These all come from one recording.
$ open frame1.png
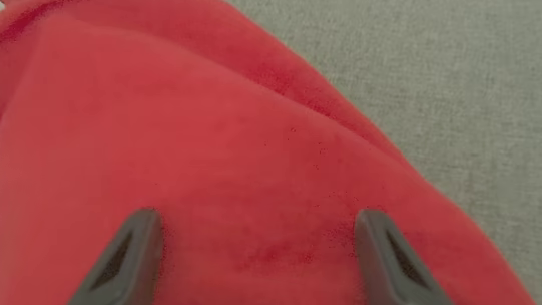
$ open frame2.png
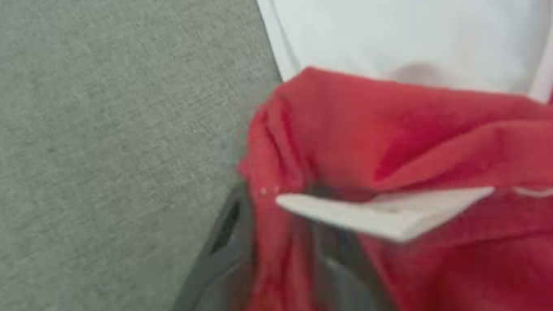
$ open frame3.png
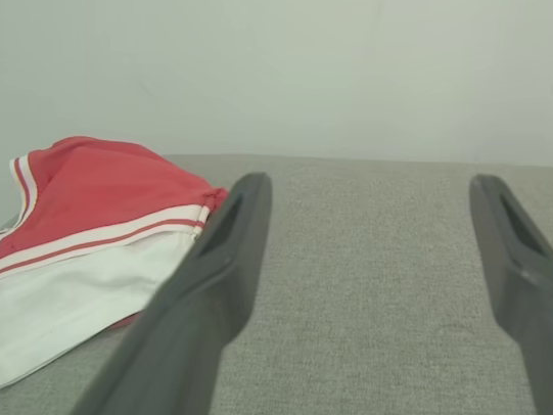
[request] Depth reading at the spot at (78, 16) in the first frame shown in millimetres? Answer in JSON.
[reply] {"result_mm": 176}
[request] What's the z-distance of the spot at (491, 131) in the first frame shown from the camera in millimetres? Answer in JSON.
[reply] {"result_mm": 154}
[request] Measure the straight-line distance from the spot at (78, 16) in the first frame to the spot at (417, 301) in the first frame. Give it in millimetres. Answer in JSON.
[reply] {"result_mm": 152}
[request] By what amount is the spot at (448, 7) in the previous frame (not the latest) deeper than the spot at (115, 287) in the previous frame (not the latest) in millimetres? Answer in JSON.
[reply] {"result_mm": 46}
